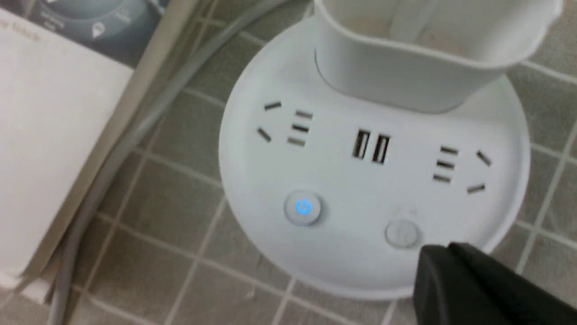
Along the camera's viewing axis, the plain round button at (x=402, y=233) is 17 centimetres out.
